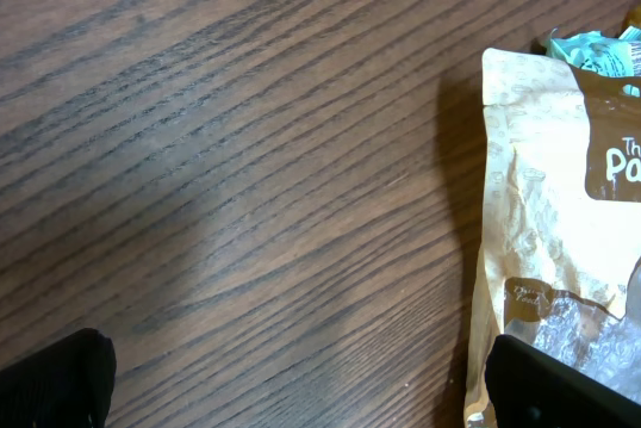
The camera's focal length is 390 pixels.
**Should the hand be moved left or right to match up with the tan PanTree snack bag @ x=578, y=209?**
right

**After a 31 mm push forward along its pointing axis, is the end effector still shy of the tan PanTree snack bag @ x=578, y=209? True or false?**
true

